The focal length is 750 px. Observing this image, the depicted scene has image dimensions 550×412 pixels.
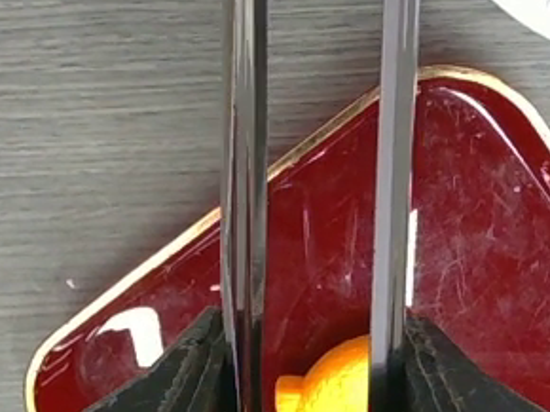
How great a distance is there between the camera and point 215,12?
199 mm

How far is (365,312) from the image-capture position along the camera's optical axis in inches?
8.61

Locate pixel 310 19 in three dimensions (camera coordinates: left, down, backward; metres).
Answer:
(-0.010, -0.048, -0.197)

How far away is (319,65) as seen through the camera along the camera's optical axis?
0.201 metres

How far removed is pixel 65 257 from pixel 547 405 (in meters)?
0.154

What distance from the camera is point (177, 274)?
218mm

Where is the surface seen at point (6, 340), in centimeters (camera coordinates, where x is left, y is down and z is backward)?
(8.3, 4.2, -23.5)

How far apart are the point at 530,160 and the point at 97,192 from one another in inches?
4.79

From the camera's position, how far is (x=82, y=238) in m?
0.222

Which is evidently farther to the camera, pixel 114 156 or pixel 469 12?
pixel 114 156

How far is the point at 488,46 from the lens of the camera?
0.195 m

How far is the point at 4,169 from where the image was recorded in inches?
8.55

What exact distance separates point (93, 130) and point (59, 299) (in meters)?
0.054

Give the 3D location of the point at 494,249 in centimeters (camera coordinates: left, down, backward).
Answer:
(-6.3, 1.3, -21.0)

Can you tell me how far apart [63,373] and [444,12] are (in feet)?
0.492

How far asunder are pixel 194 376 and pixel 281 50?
0.115 m

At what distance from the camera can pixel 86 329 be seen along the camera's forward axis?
0.219 m

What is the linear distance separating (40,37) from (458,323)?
0.465ft

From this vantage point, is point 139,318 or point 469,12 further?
point 139,318

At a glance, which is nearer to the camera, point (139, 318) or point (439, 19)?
point (439, 19)

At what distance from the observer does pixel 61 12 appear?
202mm
